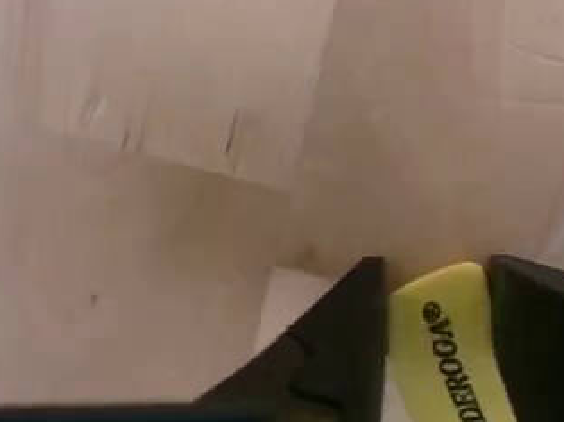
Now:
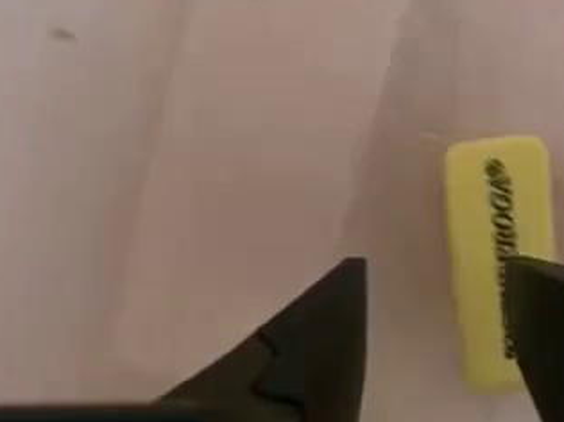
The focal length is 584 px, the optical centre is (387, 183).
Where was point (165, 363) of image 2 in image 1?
[118, 110]
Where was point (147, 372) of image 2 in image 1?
[94, 124]
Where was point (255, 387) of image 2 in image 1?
on the gripper
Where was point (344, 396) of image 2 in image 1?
on the gripper
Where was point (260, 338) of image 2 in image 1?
on the gripper
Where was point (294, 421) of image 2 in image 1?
on the gripper
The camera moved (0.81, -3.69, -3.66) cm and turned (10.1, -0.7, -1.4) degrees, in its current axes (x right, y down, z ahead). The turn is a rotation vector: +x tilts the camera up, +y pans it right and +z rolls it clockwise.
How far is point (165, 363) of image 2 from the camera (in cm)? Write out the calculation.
In image 1: (118, 110)
Lens distortion: small
Without the rotation = (118, 110) rotated by (-10.1, 0.7, 1.4) degrees = (129, 207)
Disparity in y = 207 - 363 = -156 px
Pixels from centre = 207 - 183 = 24 px
Depth = (focal length * move down - pixels from centre * move ahead) / disparity = (584 * (-3.69) - 24 * (-3.66)) / (-156) = (-2154.96 - (-87.84)) / (-156) = -2067.12 / (-156) = 13.3 cm
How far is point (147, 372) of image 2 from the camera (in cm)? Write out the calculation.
In image 1: (94, 124)
Lens distortion: small
Without the rotation = (94, 124) rotated by (-10.1, 0.7, 1.4) degrees = (104, 220)
Disparity in y = 220 - 372 = -152 px
Pixels from centre = 220 - 183 = 37 px
Depth = (focal length * move down - pixels from centre * move ahead) / disparity = (584 * (-3.69) - 37 * (-3.66)) / (-152) = (-2154.96 - (-135.42)) / (-152) = -2019.54 / (-152) = 13.3 cm
